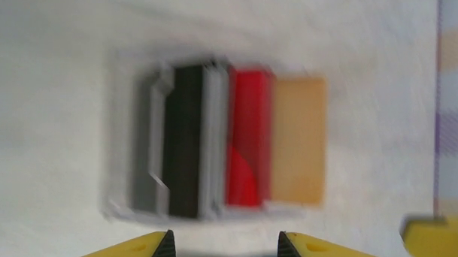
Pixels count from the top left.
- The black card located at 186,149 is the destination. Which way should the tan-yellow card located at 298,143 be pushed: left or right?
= left
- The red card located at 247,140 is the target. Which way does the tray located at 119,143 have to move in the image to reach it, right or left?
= right
